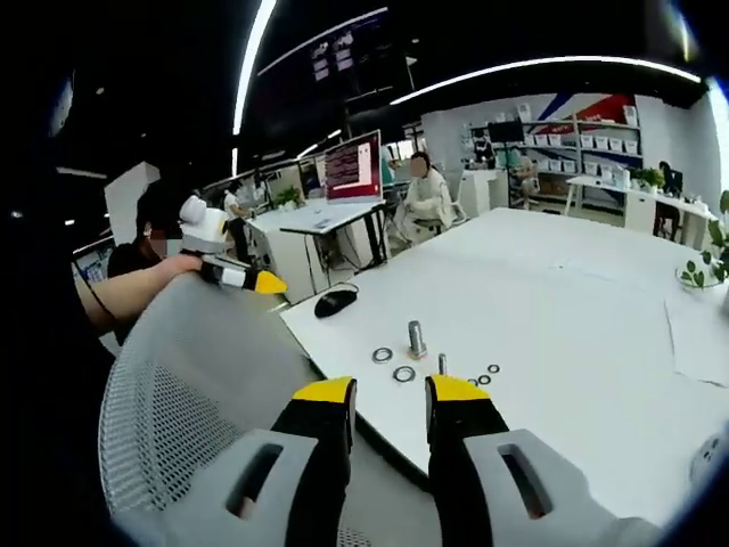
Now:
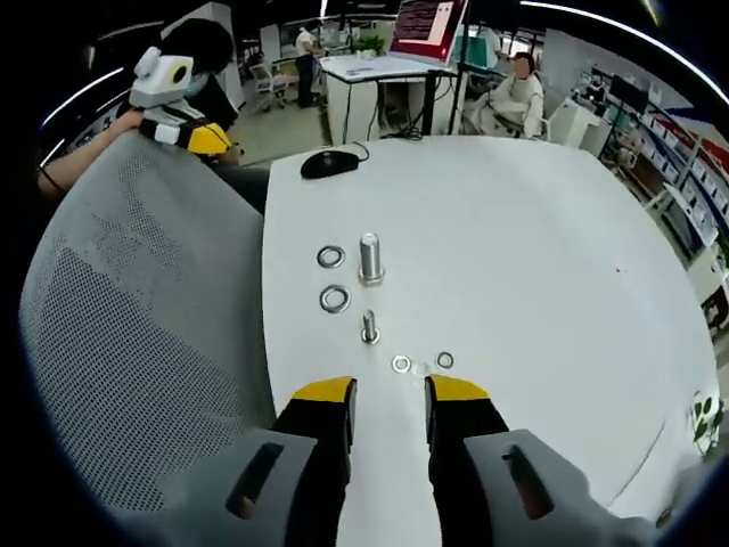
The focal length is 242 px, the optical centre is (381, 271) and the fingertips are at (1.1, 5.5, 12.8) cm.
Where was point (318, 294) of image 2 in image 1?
[391, 376]
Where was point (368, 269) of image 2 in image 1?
[416, 347]
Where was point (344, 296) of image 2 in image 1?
[411, 369]
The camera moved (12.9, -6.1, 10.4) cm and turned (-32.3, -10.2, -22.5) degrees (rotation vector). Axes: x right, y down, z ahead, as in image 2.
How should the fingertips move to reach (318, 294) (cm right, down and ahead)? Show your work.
Same point in image 1: (391, 376)
Lens distortion: small
Corrected for the turn = (391, 376) rotated by (32.3, 10.2, 22.5) degrees = (420, 241)
Shift in x = 420 - 318 = 102 px
Pixels from centre = 420 - 381 = 39 px
Depth = (focal length * move right - pixels from centre * move ahead) / shift = (242 * 12.9 - 39 * 10.4) / 102 = (3121.8 - 405.6) / 102 = 2716.2 / 102 = 26.6 cm
Right of the camera ~ -7.1 cm
Down from the camera ~ 2.6 cm
From the fingertips = (right, down, depth) - fingertips = (-7.1, 2.6, 26.6) - (1.1, 5.5, 12.8) = (-8.2, -2.9, 13.8) cm
Between the fingers? no
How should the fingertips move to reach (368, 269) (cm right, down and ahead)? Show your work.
Same point in image 1: (416, 347)
Lens distortion: small
Corrected for the turn = (416, 347) rotated by (32.3, 10.2, 22.5) degrees = (455, 227)
Shift in x = 455 - 368 = 87 px
Pixels from centre = 455 - 381 = 74 px
Depth = (focal length * move right - pixels from centre * move ahead) / shift = (242 * 12.9 - 74 * 10.4) / 87 = (3121.8 - 769.6) / 87 = 2352.2 / 87 = 27.0 cm
Right of the camera = (x - centre x) * depth / focal length = (368 - 381) * 27.0 / 242 = -1.5 cm
Down from the camera = (y - centre y) * depth / focal length = (269 - 271) * 27.0 / 242 = -0.2 cm
From the fingertips = (right, down, depth) - fingertips = (-1.5, -0.2, 27.0) - (1.1, 5.5, 12.8) = (-2.6, -5.7, 14.2) cm
Between the fingers? no
